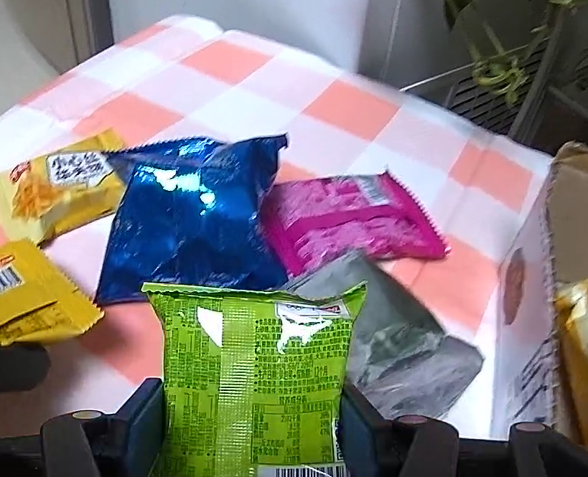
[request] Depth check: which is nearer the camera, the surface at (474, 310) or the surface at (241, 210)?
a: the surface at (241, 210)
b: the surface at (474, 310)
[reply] a
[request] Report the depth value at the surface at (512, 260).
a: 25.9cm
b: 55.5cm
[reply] a
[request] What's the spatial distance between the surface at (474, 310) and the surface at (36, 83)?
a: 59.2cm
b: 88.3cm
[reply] b
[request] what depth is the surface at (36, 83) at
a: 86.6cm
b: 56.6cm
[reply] a
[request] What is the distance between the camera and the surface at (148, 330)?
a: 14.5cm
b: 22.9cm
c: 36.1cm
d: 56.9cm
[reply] b
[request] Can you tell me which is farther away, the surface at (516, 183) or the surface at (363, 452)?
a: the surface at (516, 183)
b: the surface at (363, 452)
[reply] a
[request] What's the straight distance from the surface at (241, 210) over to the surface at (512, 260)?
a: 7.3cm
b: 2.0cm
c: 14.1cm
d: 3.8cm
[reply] c
